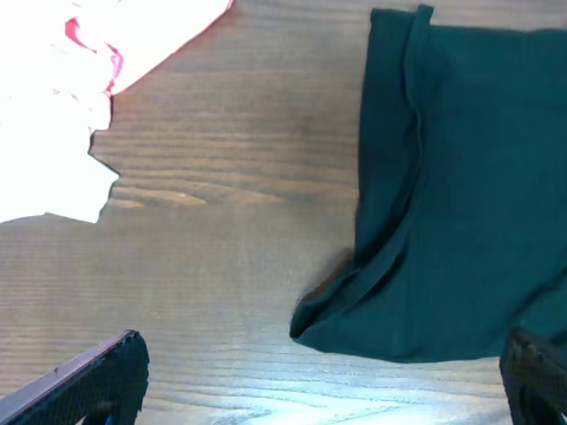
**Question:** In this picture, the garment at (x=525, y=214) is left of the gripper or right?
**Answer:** Right

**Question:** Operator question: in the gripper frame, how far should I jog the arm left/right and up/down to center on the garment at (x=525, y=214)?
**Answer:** Right by 18.8 centimeters and down by 8.1 centimeters

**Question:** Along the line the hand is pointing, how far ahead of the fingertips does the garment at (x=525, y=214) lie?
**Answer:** 24.0 centimeters

